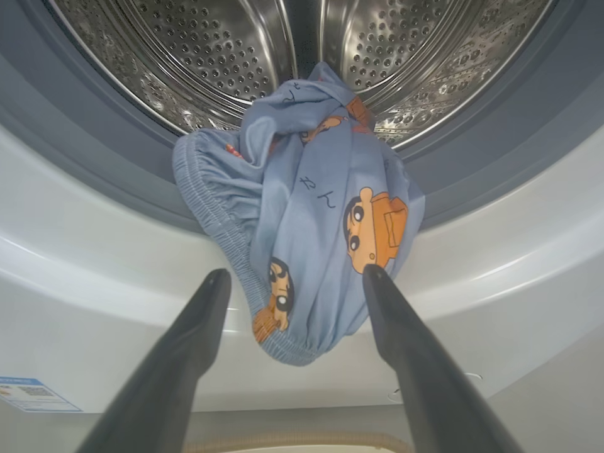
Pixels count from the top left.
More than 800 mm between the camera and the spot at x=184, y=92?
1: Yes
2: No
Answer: 2
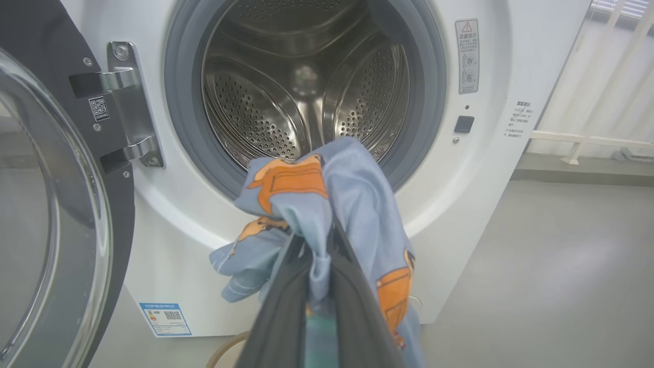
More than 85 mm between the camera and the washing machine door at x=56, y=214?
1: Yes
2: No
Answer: 1
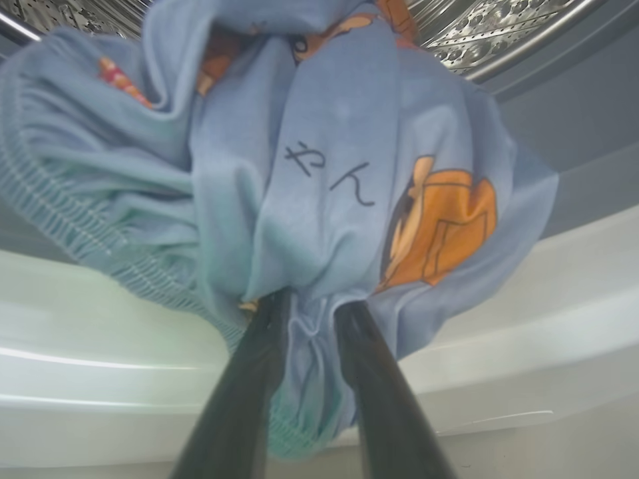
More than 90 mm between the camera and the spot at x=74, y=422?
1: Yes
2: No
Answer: 1
